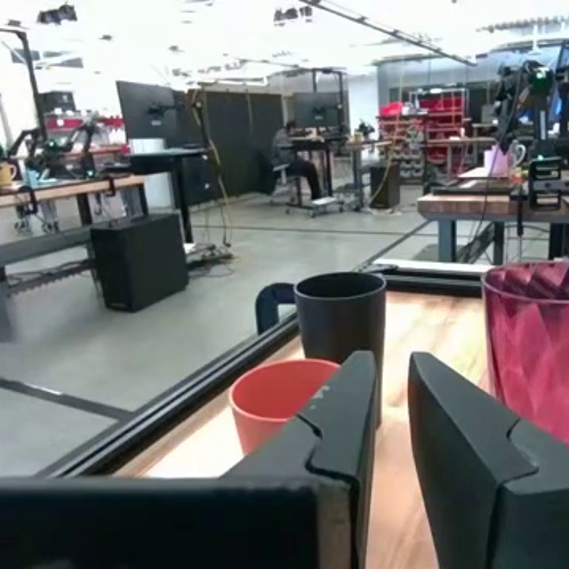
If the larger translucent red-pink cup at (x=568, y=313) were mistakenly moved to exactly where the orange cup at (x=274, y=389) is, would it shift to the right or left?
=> left
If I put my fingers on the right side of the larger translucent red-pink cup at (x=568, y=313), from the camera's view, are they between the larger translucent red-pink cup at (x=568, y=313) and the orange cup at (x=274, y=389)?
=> no
